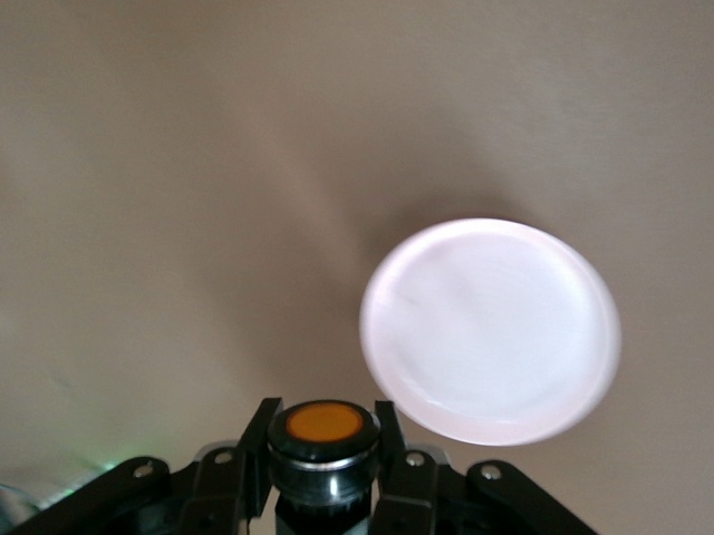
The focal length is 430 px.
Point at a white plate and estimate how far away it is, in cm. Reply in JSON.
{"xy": [489, 323], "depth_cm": 33.3}
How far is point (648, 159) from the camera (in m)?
0.28
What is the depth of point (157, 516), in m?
0.10
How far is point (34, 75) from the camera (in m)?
0.41
